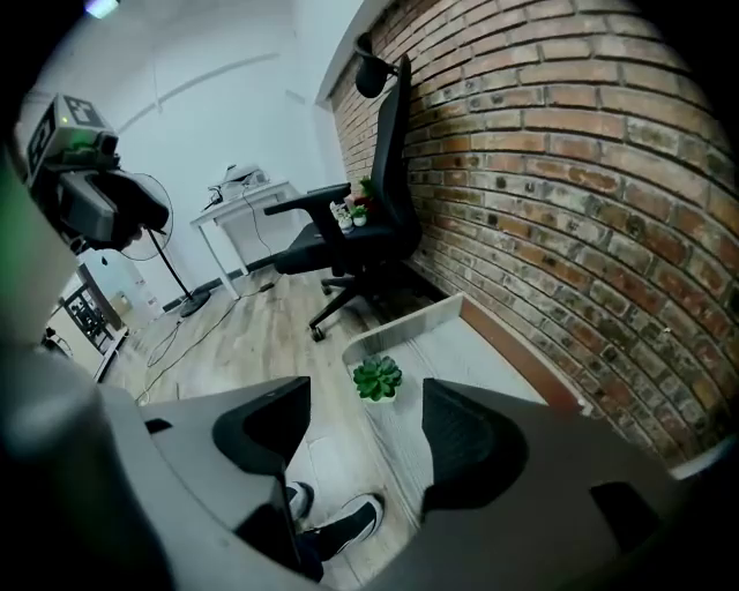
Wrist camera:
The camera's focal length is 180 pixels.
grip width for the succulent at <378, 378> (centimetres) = 7.0
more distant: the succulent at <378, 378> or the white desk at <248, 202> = white desk
